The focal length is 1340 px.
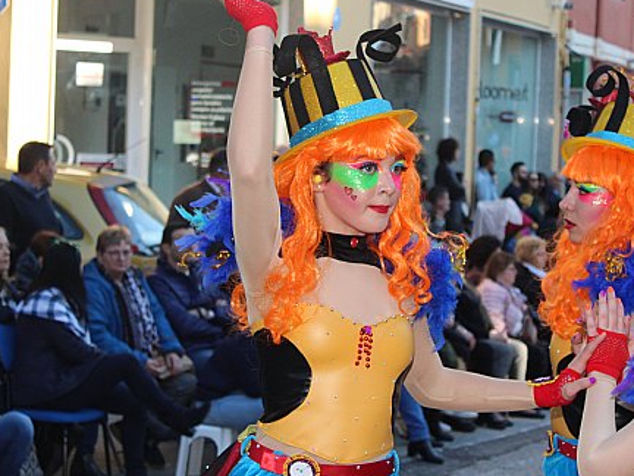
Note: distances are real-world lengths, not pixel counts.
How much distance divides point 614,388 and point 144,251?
6.74 meters

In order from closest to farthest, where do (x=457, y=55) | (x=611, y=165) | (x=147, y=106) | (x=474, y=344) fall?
(x=611, y=165)
(x=474, y=344)
(x=147, y=106)
(x=457, y=55)

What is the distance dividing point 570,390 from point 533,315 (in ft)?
23.3

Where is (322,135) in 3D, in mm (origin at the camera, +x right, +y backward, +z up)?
(14, -3665, 278)

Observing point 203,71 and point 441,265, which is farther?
point 203,71

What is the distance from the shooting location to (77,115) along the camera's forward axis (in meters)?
13.0

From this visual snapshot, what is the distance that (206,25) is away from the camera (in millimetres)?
13848

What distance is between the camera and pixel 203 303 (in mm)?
8525

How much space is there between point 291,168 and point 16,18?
27.9ft

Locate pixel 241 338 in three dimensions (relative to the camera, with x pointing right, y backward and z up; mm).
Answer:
(-413, -7379, -551)

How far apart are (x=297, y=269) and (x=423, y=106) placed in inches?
535

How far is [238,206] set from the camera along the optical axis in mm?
3418

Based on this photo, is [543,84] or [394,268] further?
[543,84]

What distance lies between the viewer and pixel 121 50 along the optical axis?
532 inches

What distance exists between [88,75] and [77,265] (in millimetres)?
6085

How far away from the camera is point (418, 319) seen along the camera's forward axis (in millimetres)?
3901

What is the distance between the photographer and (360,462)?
362 centimetres

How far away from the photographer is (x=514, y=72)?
1964 cm

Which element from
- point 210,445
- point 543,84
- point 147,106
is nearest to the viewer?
point 210,445

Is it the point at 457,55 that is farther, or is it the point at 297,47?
the point at 457,55

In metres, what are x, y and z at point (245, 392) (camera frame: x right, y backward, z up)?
(-0.41, -7.71, -0.89)

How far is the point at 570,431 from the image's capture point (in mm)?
4188

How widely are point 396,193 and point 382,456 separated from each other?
28.7 inches
